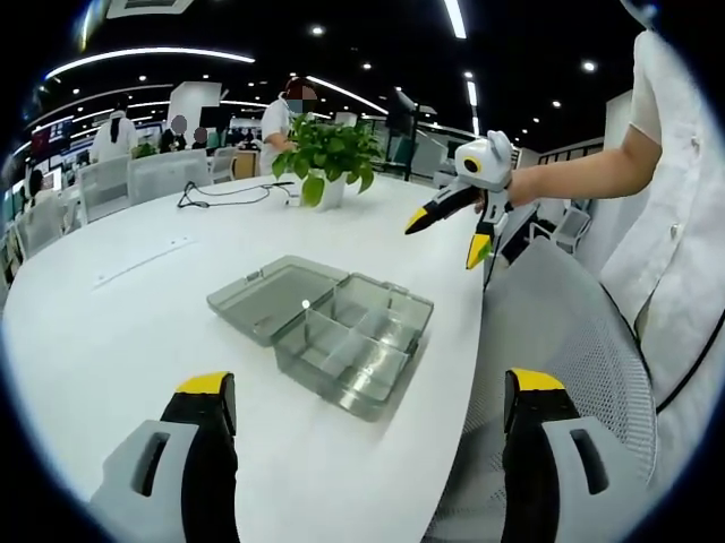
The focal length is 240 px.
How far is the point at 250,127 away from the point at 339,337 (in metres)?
5.560

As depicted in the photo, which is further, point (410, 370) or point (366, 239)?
point (366, 239)

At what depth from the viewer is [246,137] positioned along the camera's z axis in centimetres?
402.0

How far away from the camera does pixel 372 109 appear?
185.26 inches

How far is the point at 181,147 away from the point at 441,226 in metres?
3.956

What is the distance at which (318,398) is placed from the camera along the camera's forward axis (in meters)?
0.196

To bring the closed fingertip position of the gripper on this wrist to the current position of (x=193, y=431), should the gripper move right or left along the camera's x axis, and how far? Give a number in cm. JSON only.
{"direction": "left", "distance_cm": 6.0}

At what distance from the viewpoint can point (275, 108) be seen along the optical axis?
1213mm

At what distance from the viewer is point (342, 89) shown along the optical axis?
4208mm

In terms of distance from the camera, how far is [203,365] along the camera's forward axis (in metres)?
0.191

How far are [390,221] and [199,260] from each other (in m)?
0.541

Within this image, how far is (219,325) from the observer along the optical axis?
0.810ft

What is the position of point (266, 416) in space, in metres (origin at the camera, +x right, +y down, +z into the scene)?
(-0.088, 0.129, 0.167)

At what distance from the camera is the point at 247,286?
0.285m

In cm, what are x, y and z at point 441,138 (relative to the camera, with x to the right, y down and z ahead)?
(171.7, -306.4, 477.0)

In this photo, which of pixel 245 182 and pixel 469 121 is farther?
pixel 469 121

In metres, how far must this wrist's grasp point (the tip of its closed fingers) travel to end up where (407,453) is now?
0.110

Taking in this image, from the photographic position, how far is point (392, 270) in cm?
44.4

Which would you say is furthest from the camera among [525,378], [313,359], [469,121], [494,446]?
[469,121]

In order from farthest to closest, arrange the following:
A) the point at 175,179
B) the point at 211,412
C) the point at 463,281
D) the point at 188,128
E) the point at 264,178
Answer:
the point at 188,128, the point at 264,178, the point at 175,179, the point at 463,281, the point at 211,412

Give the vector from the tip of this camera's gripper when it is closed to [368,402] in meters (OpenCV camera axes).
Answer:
(-0.003, 0.041, 0.044)

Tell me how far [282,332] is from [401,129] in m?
2.077

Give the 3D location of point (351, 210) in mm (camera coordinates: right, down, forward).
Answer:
(-51, -194, 765)

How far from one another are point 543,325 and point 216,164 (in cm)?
299.3

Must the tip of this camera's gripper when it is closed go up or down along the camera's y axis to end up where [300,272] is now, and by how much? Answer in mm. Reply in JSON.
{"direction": "up", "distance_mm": 55}

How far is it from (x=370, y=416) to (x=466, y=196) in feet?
1.049

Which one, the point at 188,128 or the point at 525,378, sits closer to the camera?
the point at 525,378
